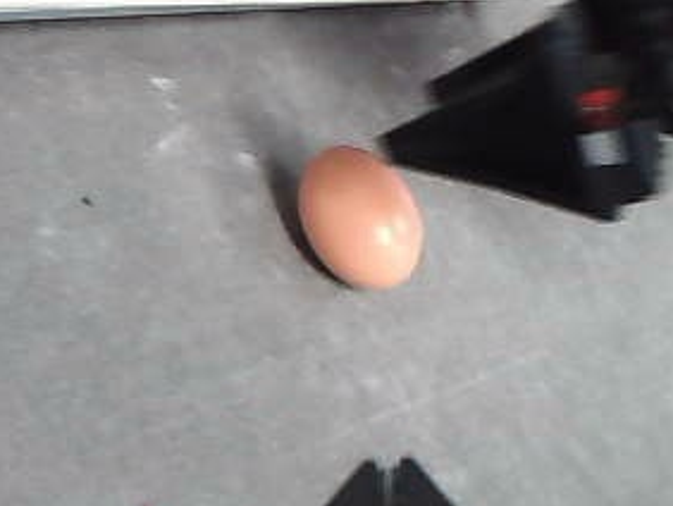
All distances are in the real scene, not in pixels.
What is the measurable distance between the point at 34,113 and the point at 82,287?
70 millimetres

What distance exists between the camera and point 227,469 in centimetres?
36.1

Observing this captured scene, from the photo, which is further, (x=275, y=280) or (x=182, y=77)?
(x=182, y=77)

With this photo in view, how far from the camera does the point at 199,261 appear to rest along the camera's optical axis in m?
0.396

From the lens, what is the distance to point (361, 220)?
40.4 centimetres

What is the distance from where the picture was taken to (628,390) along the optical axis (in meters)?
0.483

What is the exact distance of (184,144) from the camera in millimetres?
419

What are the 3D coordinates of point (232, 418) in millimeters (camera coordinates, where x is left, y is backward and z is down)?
(35, -371, 56)

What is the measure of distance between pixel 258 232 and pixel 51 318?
9.2 cm

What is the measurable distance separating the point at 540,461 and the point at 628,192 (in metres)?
0.130

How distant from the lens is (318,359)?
15.83 inches

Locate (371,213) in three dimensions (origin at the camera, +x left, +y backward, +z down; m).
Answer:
(-0.013, -0.405, -0.015)

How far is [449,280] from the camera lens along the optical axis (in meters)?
0.459

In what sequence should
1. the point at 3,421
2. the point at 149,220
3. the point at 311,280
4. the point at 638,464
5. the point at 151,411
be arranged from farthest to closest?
the point at 638,464
the point at 311,280
the point at 149,220
the point at 151,411
the point at 3,421

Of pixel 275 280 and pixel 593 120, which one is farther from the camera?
pixel 275 280

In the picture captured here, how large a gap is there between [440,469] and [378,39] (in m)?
0.213

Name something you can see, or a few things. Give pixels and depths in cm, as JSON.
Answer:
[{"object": "egg", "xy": [359, 216], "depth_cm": 40.4}]

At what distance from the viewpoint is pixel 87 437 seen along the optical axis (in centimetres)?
34.1
